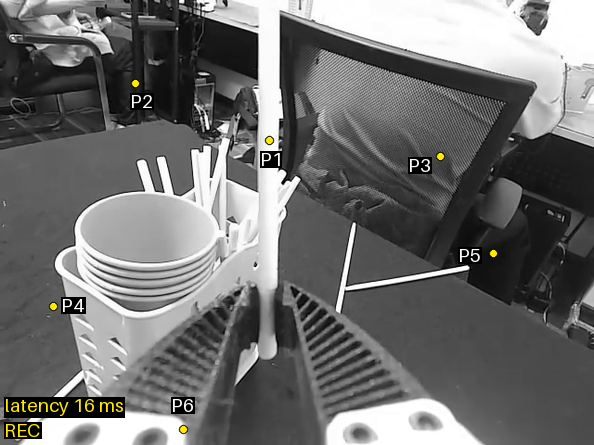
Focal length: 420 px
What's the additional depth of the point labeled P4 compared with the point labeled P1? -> Roughly 277 millimetres
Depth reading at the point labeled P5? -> Roughly 1166 millimetres
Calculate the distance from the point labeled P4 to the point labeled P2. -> Roughly 2104 millimetres
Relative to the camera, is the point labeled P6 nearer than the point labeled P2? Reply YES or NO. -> YES
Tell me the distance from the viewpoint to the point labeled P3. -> Roughly 785 millimetres
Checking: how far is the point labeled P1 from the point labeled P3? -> Roughly 725 millimetres
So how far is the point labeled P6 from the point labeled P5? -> Roughly 1236 millimetres
